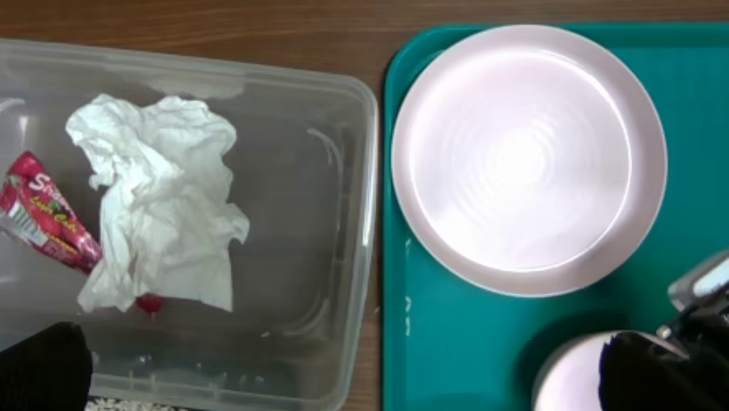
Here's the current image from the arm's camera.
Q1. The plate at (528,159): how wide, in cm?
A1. Roughly 18.8 centimetres.

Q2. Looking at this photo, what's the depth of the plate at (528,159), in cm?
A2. Roughly 38.4 centimetres.

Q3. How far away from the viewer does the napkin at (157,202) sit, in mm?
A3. Roughly 327 millimetres.

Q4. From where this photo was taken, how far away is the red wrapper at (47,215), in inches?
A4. Roughly 13.8 inches.

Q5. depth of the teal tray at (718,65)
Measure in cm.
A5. Roughly 38.7 centimetres.

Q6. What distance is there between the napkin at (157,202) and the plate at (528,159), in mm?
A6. Roughly 254 millimetres.

